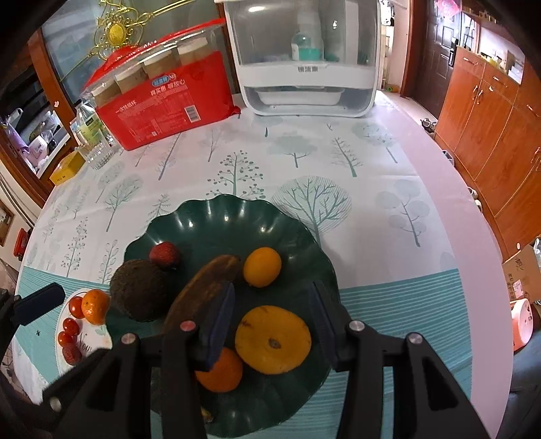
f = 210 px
What's the depth to point column 166, row 83? In inches, please. Reply in plain English. Around 10 inches.
Depth-wise, which is further back, point column 398, row 177 or point column 257, row 112? Reply in plain English. Point column 257, row 112 is more distant.
Can you tell me whether point column 350, row 166 or point column 327, row 381 is closer to the camera? Reply in plain English. Point column 327, row 381, I think.
Is point column 343, row 109 at less than 7.4 inches from the camera? Reply YES or NO. NO
